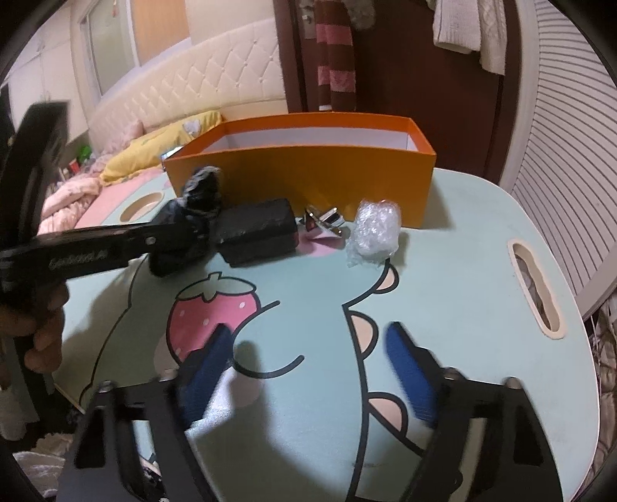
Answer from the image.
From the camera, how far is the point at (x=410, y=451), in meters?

0.076 m

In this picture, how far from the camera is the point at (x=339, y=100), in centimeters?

58.0 cm

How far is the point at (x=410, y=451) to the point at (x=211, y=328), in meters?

0.130 m

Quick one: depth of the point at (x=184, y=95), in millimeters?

793 mm

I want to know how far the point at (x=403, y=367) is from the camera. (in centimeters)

8.7 cm

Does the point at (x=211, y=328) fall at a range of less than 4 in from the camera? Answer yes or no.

no

